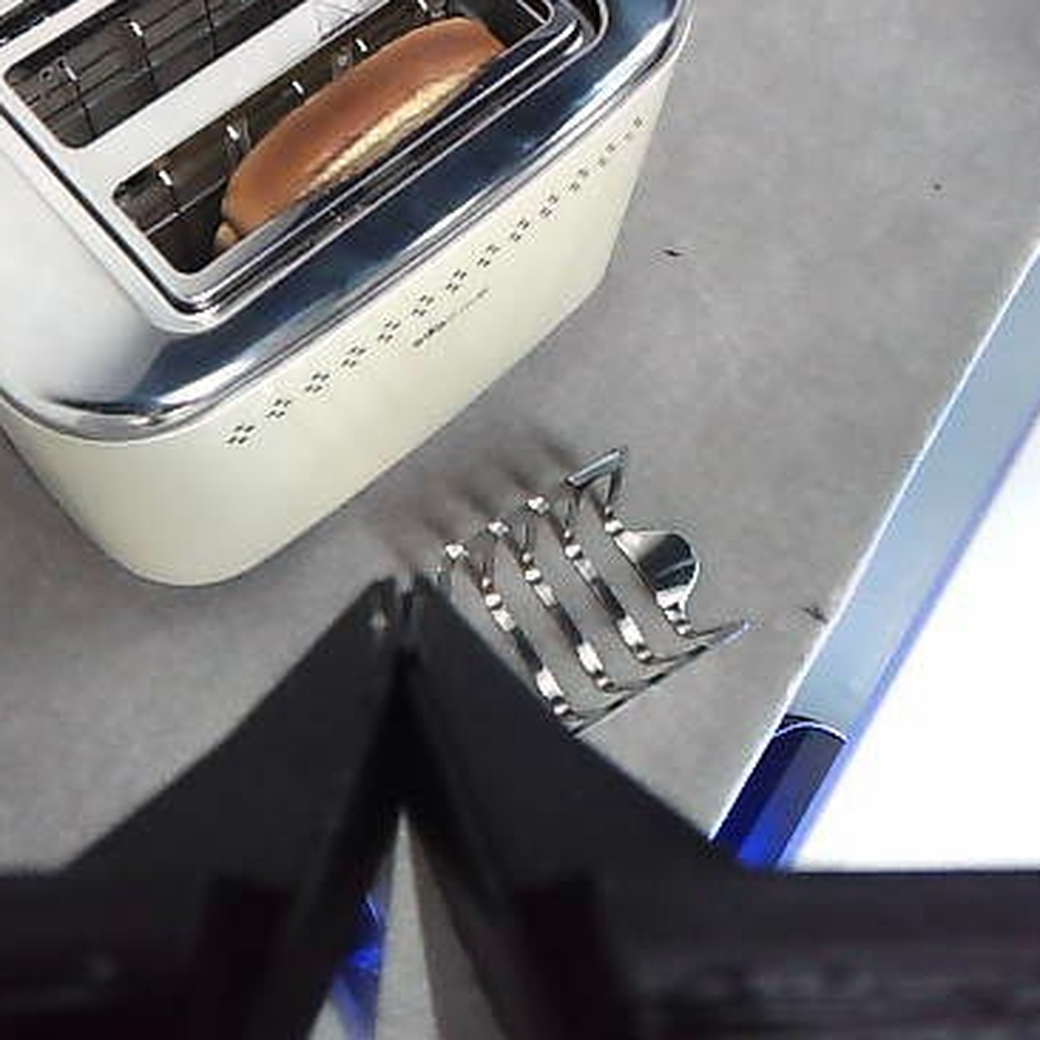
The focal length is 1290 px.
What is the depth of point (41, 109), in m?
0.389
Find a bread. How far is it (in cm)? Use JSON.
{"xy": [362, 120], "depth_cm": 35.6}
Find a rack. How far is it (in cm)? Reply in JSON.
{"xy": [575, 589], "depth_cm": 49.8}
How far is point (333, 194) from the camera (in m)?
0.354
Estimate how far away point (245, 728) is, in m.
0.097
